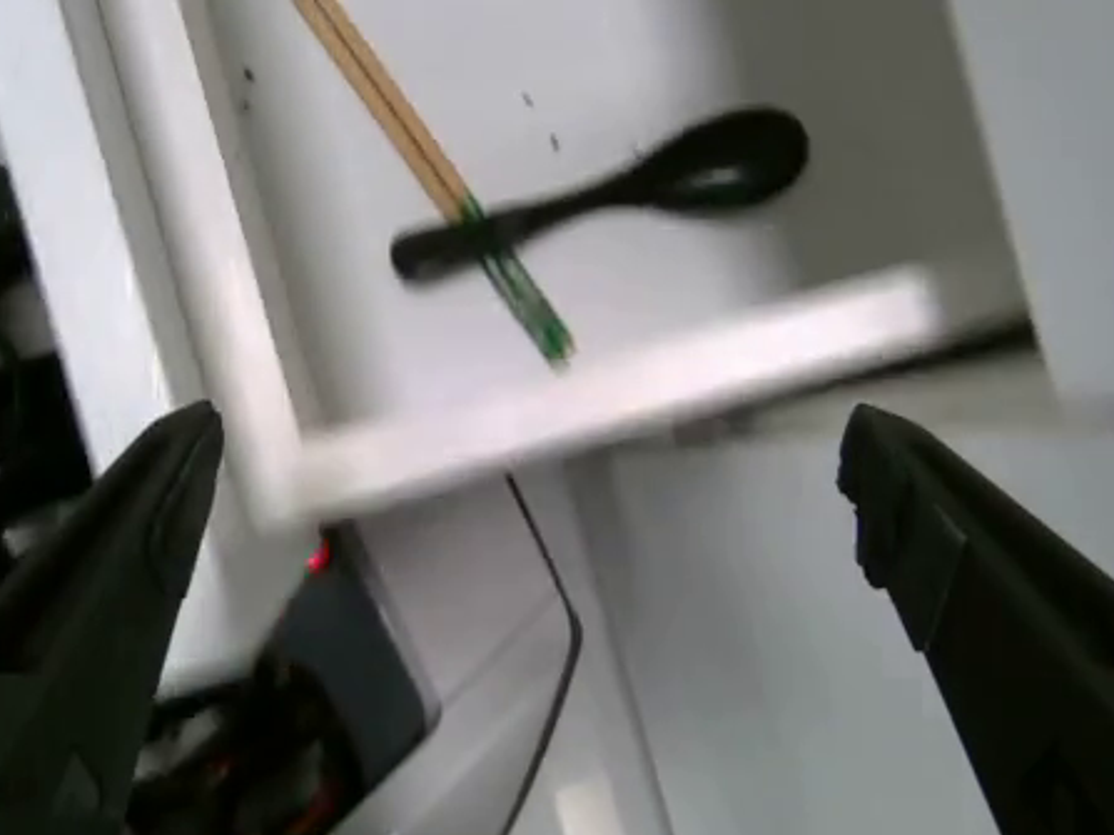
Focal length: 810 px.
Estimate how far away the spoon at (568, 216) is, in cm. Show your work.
Physical size ≈ 17.4 cm
Endpoints: (398, 273), (805, 138)
Apparent size = √((805 − 398)² + (273 − 138)²) = 429 px
Depth = focal length × physical size ÷ apparent size = 810 × 17.4 ÷ 429 = 32.9 cm
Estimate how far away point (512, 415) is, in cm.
20.4
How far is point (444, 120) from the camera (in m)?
0.336
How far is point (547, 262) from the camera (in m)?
0.334
